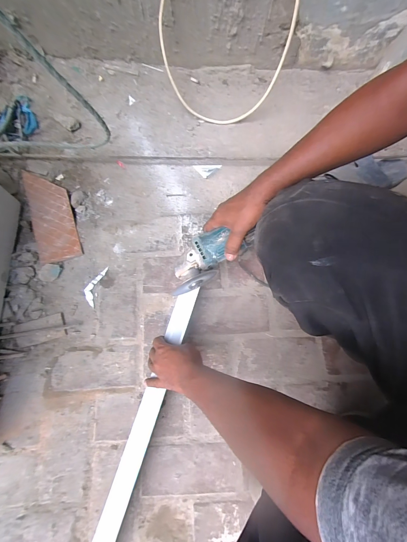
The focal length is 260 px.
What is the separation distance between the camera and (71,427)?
1.849 feet

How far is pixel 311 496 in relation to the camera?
0.610 feet

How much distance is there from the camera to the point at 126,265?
0.653m

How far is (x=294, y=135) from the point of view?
0.761 metres

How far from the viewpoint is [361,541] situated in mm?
145

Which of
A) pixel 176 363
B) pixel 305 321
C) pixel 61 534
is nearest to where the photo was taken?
pixel 305 321

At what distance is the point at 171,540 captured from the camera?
513 mm

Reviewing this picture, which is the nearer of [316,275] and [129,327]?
[316,275]

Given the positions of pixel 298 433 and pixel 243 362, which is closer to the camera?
pixel 298 433

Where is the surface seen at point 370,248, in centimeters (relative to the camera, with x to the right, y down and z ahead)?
(15.6, -2.1, 24.1)

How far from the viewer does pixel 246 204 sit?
0.439 meters

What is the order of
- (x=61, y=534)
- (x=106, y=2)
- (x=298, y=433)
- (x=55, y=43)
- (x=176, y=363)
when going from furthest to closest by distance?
1. (x=55, y=43)
2. (x=106, y=2)
3. (x=61, y=534)
4. (x=176, y=363)
5. (x=298, y=433)

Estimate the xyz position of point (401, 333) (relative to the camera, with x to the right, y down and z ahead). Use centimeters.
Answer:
(20.5, 6.5, 26.7)

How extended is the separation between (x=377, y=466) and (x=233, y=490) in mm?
499

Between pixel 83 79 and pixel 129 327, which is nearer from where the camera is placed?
pixel 129 327

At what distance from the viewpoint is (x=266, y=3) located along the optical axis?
0.640m

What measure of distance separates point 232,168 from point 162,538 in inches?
34.51

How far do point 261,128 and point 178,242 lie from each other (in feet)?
1.443

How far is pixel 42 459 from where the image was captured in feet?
1.807

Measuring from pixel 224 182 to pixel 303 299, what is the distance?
543 mm

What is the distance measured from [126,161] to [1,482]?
0.805 metres

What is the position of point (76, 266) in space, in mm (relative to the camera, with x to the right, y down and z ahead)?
(-320, -11, 647)

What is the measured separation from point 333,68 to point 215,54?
36.6 cm
